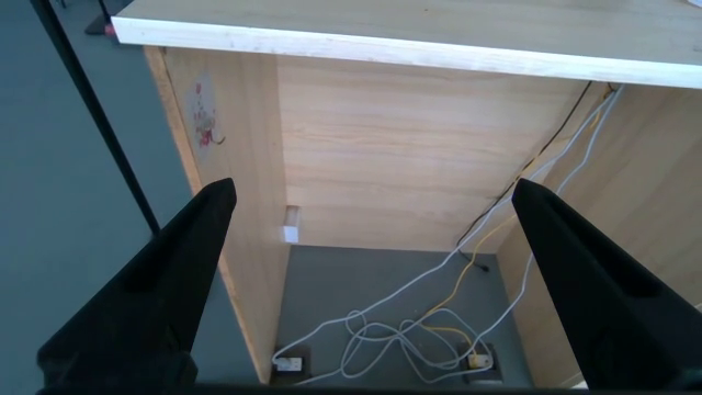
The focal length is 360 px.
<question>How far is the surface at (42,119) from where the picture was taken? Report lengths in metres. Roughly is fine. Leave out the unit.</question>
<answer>1.52</answer>
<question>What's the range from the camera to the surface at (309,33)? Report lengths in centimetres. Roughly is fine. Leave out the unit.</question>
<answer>24</answer>
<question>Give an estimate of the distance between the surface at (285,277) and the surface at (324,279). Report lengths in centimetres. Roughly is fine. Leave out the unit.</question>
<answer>13</answer>
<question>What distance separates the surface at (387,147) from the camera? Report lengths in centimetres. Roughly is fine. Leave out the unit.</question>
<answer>98</answer>
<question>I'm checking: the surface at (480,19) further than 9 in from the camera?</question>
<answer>yes</answer>
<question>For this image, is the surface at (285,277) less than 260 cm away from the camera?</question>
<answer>yes</answer>
